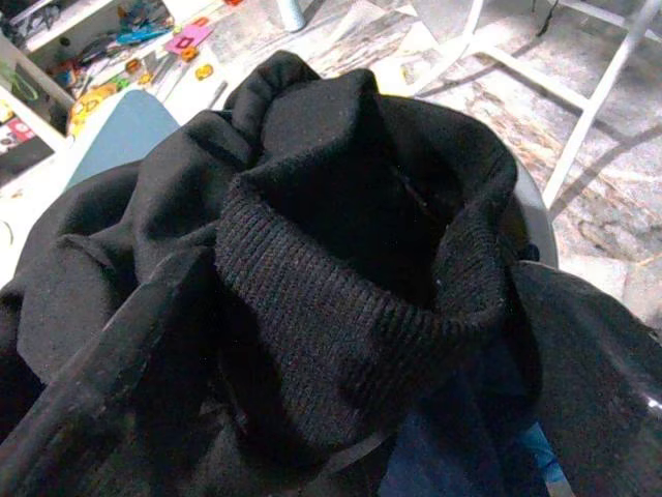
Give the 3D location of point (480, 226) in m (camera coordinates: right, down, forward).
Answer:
(0.034, -0.005, 0.098)

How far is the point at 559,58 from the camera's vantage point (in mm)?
1058

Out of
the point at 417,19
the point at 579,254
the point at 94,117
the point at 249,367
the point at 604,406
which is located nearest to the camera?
the point at 604,406

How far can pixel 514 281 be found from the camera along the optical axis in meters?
0.09

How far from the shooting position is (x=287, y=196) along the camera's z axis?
99 millimetres

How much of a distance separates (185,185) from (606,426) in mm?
113

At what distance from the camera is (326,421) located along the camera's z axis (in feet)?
0.28

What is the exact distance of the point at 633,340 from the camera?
0.206ft

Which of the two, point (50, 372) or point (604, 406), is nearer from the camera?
point (604, 406)

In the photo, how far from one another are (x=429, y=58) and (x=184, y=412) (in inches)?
51.70

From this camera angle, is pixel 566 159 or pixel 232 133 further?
pixel 566 159

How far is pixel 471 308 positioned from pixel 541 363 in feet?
0.05

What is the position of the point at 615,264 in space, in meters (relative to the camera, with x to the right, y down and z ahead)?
(0.526, 0.031, 0.772)

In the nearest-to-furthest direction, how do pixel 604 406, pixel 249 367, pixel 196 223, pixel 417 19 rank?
pixel 604 406
pixel 249 367
pixel 196 223
pixel 417 19

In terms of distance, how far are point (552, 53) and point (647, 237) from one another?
56.6 centimetres

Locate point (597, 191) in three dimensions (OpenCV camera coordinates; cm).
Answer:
(53.9, -11.6, 84.7)

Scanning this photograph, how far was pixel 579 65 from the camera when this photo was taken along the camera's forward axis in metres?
1.02

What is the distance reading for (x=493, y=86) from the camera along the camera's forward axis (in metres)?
1.07

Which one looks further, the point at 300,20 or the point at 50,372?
the point at 300,20

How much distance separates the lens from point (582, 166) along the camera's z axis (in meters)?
0.88

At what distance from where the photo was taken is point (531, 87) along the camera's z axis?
103.4 centimetres

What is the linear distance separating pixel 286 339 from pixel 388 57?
4.435ft
